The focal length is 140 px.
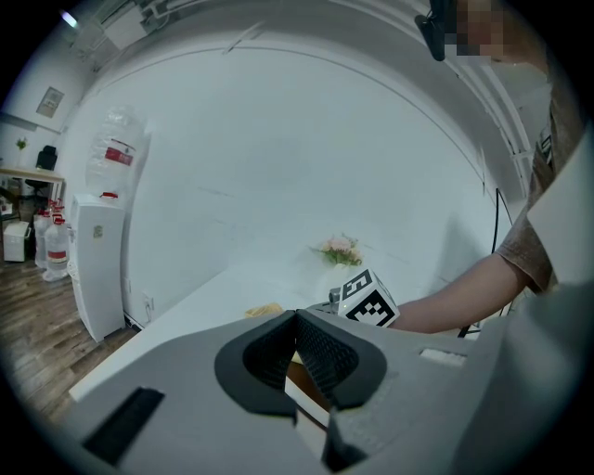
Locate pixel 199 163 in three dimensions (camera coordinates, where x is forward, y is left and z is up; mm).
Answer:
(542, 468, 350)

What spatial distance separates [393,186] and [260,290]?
2.675 ft

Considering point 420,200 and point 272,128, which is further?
point 420,200

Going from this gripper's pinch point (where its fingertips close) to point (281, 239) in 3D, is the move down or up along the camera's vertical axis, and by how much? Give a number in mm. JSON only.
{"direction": "up", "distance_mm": 41}

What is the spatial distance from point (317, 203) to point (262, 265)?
1.199 ft

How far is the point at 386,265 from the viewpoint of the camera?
2.133ft

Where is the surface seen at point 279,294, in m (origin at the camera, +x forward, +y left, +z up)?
(0.544, 0.071, -0.235)

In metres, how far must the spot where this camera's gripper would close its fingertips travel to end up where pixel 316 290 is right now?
0.553

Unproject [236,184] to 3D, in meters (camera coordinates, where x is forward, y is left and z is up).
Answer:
(0.564, 0.268, 0.232)

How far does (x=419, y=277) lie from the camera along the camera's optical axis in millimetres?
682

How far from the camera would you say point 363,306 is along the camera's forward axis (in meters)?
0.157

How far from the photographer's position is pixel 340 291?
0.715 ft

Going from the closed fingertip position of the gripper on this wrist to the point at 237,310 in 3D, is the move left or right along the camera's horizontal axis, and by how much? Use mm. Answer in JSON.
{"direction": "left", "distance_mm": 178}

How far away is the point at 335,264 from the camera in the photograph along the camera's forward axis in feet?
1.785

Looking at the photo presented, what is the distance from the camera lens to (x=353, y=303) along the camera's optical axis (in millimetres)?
159

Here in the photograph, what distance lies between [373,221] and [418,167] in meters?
0.504

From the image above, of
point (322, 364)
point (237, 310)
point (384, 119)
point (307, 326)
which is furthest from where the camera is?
point (384, 119)

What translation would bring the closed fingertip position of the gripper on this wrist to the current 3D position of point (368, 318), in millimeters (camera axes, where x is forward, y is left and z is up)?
(45, -85, -53)

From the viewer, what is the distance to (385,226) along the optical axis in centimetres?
63.6

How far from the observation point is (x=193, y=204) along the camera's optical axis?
1.810 ft

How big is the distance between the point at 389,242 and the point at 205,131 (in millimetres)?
1099

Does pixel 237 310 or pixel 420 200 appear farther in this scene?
pixel 420 200

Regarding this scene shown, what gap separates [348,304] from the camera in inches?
6.41

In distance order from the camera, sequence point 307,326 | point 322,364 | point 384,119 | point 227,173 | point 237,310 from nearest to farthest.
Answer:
point 322,364, point 307,326, point 237,310, point 227,173, point 384,119

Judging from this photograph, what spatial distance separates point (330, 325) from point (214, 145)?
2.617 ft

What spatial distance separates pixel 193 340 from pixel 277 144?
0.707 meters

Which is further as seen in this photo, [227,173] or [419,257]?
[419,257]
